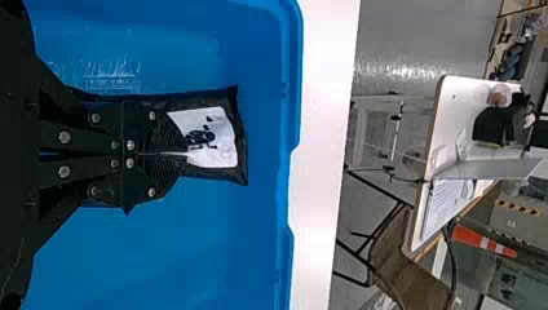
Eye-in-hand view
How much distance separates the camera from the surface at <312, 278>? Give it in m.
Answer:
Its depth is about 0.458 meters.
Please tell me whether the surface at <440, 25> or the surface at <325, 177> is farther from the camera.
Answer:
It would be the surface at <440, 25>.
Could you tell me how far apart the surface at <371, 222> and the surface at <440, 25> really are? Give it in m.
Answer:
It comes to 1.828 meters.
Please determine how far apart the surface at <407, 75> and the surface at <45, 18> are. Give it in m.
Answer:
Roughly 2.498 meters in a straight line.
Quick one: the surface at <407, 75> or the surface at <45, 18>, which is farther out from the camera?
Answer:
The surface at <407, 75> sits farther back.
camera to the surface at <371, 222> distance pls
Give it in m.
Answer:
It's 2.362 meters away.
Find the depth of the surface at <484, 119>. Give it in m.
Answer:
Estimated at 1.120 meters.
